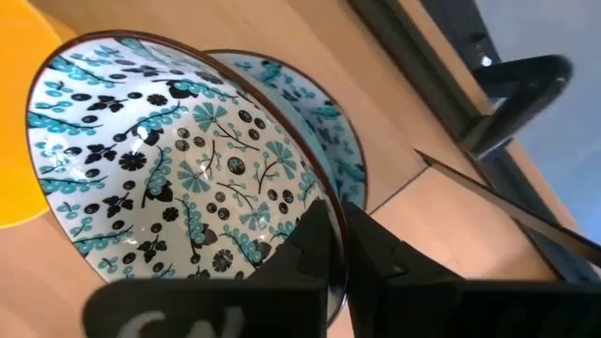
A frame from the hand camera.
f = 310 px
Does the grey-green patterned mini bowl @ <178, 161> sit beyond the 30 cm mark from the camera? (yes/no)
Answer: no
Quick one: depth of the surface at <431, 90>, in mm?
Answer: 217 mm
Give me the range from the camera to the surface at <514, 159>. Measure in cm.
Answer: 23.1 cm
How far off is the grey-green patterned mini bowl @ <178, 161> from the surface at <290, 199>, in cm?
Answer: 6.1 cm
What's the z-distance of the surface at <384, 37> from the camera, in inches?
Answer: 8.2 in
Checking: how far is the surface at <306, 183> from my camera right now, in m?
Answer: 0.146 m
